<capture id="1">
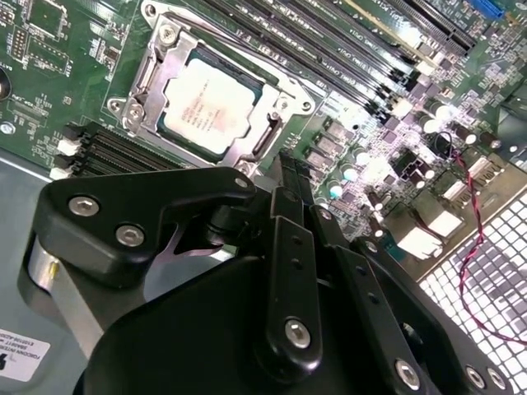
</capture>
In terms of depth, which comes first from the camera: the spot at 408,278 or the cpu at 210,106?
spot at 408,278
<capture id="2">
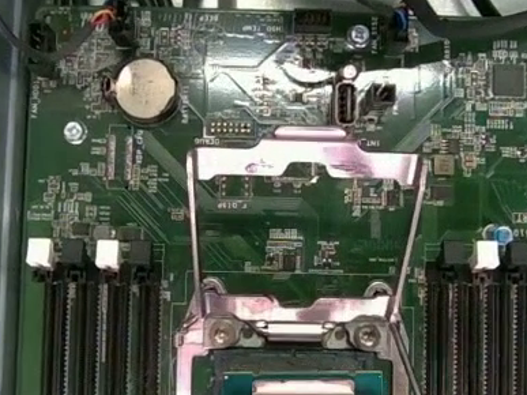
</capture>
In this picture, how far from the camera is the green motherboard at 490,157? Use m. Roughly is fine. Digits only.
0.18
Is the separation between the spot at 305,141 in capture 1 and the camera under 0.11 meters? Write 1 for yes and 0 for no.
0
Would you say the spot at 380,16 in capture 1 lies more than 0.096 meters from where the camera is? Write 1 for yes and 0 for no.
1
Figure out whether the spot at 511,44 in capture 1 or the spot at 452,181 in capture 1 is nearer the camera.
spot at 511,44 in capture 1
